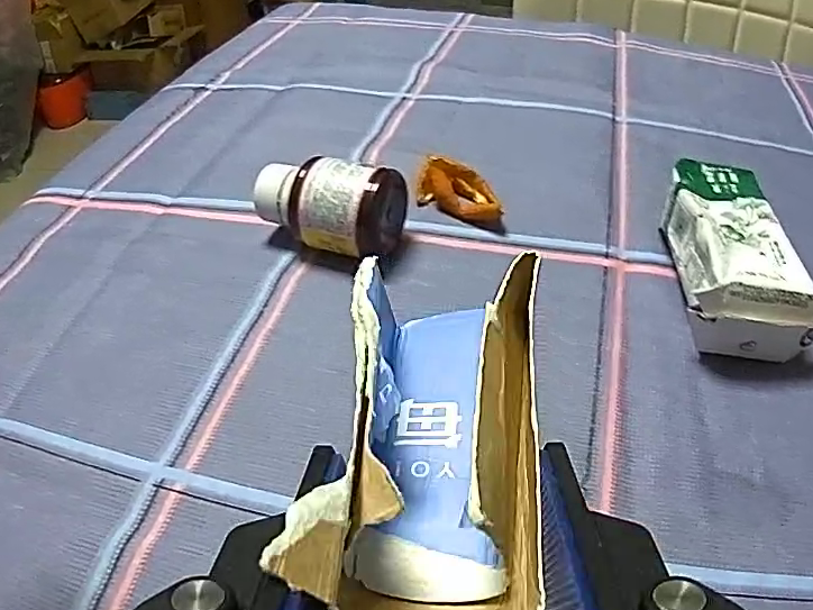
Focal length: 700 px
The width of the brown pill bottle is 1.7 in.
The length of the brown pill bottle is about 3.0 in.
